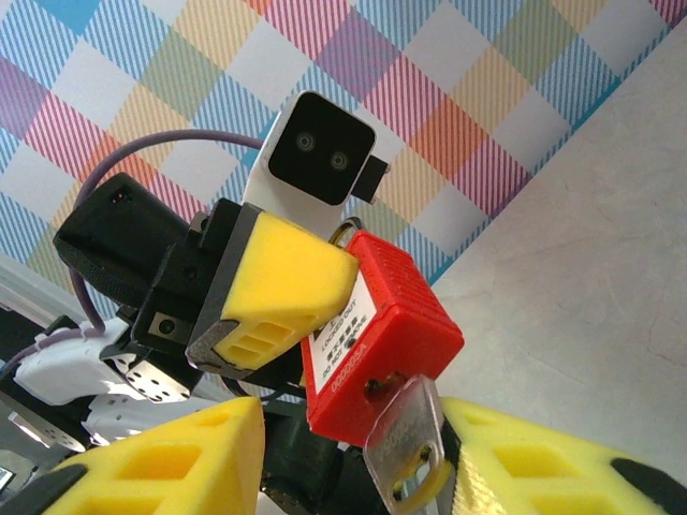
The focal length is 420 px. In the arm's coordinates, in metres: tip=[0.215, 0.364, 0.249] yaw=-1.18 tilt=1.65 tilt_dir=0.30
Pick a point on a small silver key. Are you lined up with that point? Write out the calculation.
Small silver key: pixel (405, 429)
Going straight down, the gripper lands at: (345, 417)
Offset right in the image: about 0.010 m
Offset up in the image: about -0.007 m
Image right, in the arm's axes = (cos(yaw), sin(yaw)) = (cos(-1.18), sin(-1.18)) = (0.381, -0.925)
Image up, in the arm's axes = (-sin(yaw), cos(yaw)) = (0.925, 0.381)
Move = offset right * image right + offset up * image up = 0.010 * (0.381, -0.925) + (-0.007) * (0.925, 0.381) = (-0.003, -0.012) m
New position = tip + move = (0.215, 0.364) + (-0.003, -0.012) = (0.212, 0.352) m
Length of the move = sqrt((-0.003)^2 + (-0.012)^2) = 0.012 m
Lined up (within 0.02 m)? 0.012 < 0.02, so yes
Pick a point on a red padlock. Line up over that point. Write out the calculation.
Red padlock: pixel (381, 323)
Going straight down, the gripper lands at: (345, 417)
Offset right in the image: about 0.021 m
Offset up in the image: about 0.004 m
Image right, in the arm's axes = (cos(yaw), sin(yaw)) = (cos(-1.18), sin(-1.18)) = (0.381, -0.925)
Image up, in the arm's axes = (-sin(yaw), cos(yaw)) = (0.925, 0.381)
Move = offset right * image right + offset up * image up = 0.021 * (0.381, -0.925) + 0.004 * (0.925, 0.381) = (0.012, -0.018) m
New position = tip + move = (0.215, 0.364) + (0.012, -0.018) = (0.227, 0.346) m
Length of the move = sqrt(0.012^2 + (-0.018)^2) = 0.022 m
Lined up already (within 0.02 m)? 0.022 >= 0.02, so no
